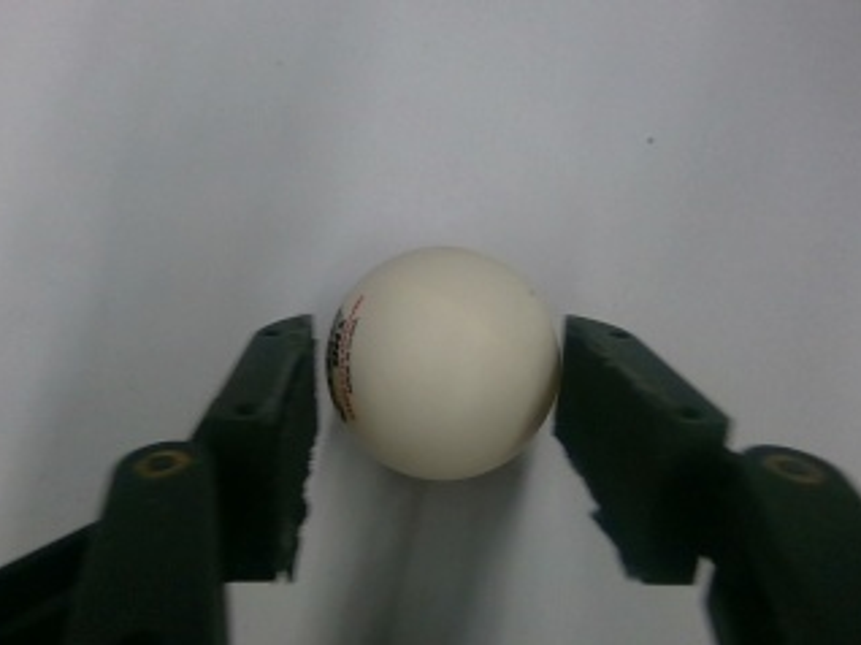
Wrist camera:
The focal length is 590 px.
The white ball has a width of 32mm.
